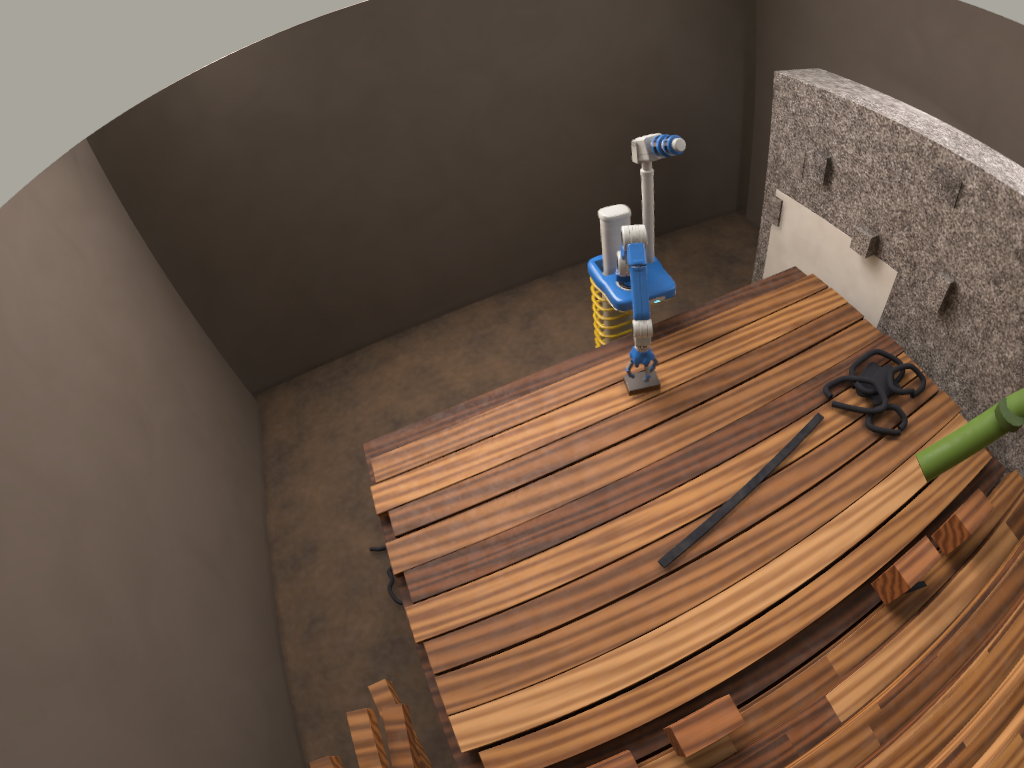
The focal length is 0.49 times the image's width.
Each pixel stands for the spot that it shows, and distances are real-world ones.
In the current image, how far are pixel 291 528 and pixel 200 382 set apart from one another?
3.539 feet

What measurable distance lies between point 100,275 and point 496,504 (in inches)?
87.55

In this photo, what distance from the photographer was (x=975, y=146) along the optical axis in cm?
137.4

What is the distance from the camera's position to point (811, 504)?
156.7 cm

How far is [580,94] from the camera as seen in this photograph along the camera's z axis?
301.4 centimetres

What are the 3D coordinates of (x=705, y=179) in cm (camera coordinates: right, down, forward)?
(169.1, -178.7, 387.4)

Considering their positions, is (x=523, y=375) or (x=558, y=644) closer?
(x=558, y=644)

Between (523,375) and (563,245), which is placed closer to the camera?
(523,375)

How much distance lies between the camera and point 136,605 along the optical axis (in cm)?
137.4

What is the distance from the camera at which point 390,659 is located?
219.9 centimetres

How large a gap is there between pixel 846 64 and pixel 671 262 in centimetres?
213.0

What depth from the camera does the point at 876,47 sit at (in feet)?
6.445

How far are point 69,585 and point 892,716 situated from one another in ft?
8.325

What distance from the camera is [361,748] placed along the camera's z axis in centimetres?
111.0

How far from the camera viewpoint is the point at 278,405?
11.706ft

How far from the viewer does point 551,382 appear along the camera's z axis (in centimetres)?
227.4

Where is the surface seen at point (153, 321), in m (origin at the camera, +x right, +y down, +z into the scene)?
(-2.030, -0.354, 2.297)

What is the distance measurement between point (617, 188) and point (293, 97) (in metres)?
2.468

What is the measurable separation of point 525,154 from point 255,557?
313.0 centimetres

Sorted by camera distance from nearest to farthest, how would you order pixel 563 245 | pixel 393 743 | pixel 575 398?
pixel 393 743 < pixel 575 398 < pixel 563 245

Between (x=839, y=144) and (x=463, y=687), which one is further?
(x=839, y=144)

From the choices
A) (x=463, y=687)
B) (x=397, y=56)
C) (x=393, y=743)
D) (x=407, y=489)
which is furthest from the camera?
(x=397, y=56)

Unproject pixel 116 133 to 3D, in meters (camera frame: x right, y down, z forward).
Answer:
(-2.339, -1.481, 2.019)
